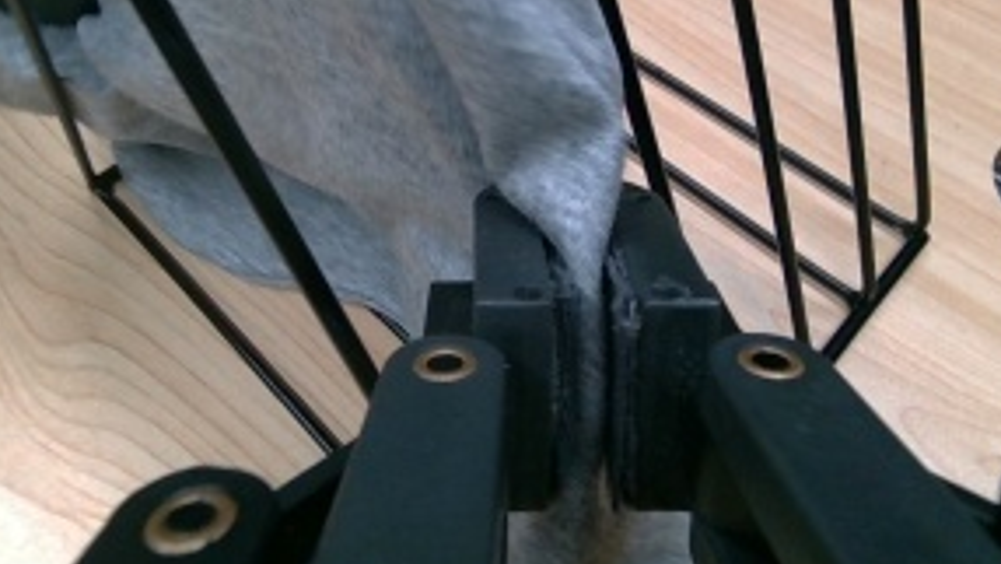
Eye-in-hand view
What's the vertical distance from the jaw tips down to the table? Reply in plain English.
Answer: The drop is 9.5 cm.
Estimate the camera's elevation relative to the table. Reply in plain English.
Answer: It's 18.9 cm up.
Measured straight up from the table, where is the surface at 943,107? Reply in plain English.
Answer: It's 0.0 cm up.
